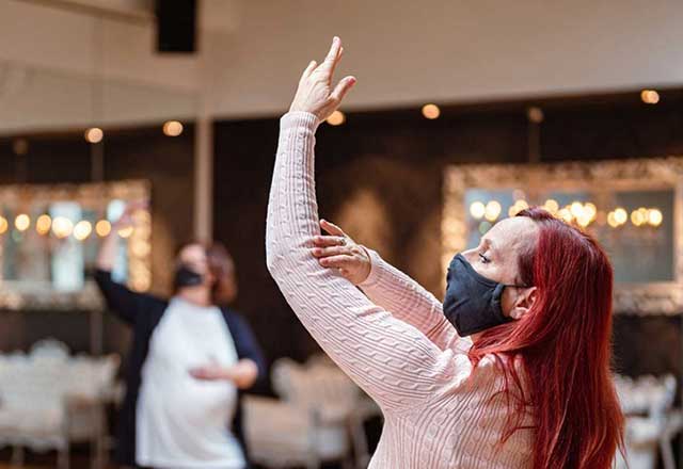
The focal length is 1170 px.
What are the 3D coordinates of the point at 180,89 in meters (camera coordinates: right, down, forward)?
(-1.17, -1.06, 8.52)

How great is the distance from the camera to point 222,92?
8.73 metres

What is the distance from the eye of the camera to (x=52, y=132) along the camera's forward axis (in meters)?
7.00

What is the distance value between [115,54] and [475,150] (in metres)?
2.50

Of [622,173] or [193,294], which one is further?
[622,173]

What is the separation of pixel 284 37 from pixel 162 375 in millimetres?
3715

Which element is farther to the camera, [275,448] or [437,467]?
[275,448]

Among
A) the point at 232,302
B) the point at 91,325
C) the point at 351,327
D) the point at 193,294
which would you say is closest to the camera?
the point at 351,327

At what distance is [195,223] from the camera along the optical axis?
8797mm

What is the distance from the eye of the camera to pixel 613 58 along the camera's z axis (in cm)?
725

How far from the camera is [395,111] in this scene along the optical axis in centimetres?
805

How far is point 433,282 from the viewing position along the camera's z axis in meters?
8.05

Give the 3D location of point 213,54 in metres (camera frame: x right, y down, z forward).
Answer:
(-0.95, -1.34, 8.75)

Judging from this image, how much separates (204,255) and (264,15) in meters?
3.29

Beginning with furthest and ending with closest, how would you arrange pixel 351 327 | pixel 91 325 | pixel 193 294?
1. pixel 91 325
2. pixel 193 294
3. pixel 351 327

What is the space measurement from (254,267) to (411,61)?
1966mm

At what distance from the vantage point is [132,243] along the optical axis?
795 centimetres

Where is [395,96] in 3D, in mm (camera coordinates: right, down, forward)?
(367, -941, 7988)

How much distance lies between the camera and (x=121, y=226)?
18.8ft

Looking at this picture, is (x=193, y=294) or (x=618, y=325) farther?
(x=618, y=325)

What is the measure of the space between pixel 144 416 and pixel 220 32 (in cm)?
412

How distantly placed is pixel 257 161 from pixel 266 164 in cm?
7

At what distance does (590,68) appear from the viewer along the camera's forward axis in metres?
7.32
